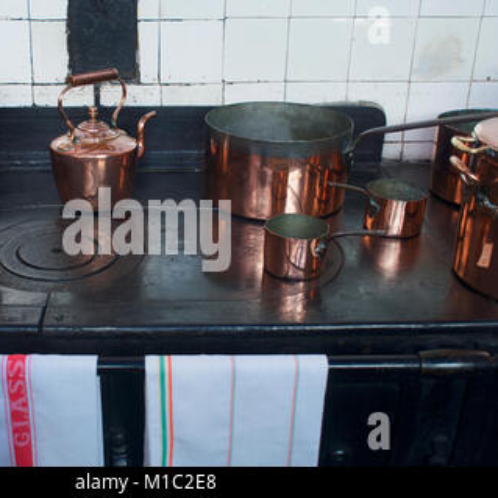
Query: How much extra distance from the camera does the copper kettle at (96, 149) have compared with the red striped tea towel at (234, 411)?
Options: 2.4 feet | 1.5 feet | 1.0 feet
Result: 1.0 feet
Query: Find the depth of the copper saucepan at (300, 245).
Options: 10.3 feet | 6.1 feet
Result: 6.1 feet
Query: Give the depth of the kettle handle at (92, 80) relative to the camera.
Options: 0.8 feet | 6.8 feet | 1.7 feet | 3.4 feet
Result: 6.8 feet
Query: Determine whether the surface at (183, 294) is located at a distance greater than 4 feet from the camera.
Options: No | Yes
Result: Yes
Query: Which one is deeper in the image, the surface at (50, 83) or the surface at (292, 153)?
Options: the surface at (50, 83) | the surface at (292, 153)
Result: the surface at (50, 83)
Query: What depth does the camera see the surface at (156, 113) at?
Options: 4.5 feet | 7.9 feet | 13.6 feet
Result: 7.9 feet
